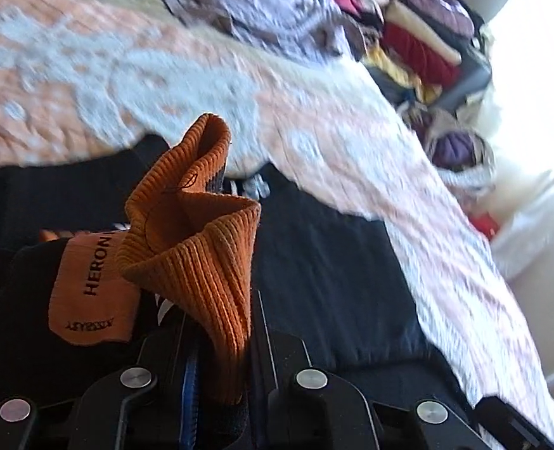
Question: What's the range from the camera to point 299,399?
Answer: 7.2 cm.

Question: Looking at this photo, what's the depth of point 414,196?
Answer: 63.3 cm.

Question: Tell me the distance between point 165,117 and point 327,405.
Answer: 36.2 cm.

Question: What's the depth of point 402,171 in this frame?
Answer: 67.6 cm.

